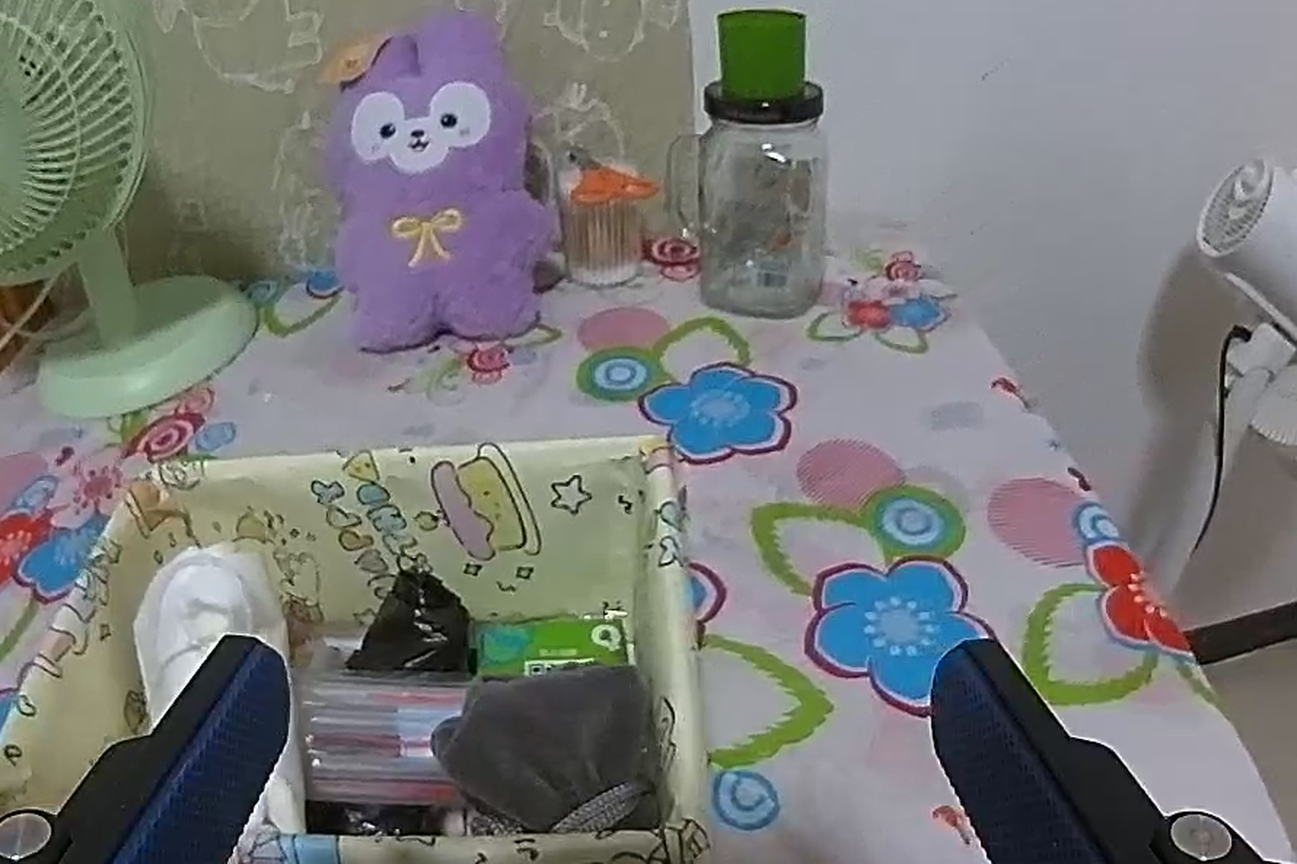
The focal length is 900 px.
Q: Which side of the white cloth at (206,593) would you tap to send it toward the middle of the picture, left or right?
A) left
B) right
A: A
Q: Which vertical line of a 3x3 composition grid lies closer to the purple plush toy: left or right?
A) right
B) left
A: B
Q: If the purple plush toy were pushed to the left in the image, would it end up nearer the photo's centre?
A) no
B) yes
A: A
